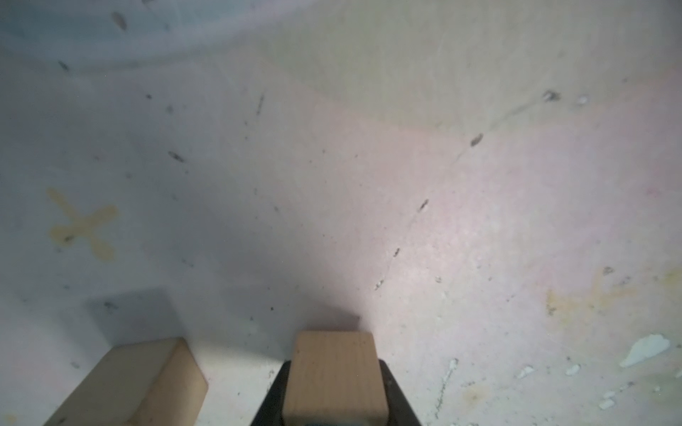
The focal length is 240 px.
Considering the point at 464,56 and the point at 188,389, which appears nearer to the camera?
the point at 464,56

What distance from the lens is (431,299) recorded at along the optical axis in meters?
0.089

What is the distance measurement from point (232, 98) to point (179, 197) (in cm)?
3.1

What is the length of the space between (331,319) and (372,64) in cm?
7.7

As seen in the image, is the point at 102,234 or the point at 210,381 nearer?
the point at 102,234

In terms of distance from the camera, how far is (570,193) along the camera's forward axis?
2.94 inches

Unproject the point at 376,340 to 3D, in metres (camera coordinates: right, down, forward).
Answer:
(0.017, 0.042, 0.096)

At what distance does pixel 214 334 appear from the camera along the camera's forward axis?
0.091m

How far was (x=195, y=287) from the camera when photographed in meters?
0.082

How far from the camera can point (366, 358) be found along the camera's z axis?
0.264 feet

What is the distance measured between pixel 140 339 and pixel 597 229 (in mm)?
166

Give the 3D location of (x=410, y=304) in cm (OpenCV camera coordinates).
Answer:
(2.9, 2.7, 8.9)

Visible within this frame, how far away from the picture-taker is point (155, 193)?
6.9cm

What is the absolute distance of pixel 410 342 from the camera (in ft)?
0.319

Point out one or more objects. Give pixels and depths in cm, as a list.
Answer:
- small light-wood cube [334, 354]: 8.1 cm
- floral-printed tabletop [406, 185]: 7.1 cm

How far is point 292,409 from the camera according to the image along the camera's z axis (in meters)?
0.066

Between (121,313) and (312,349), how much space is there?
69 millimetres

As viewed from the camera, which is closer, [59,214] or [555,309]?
[59,214]
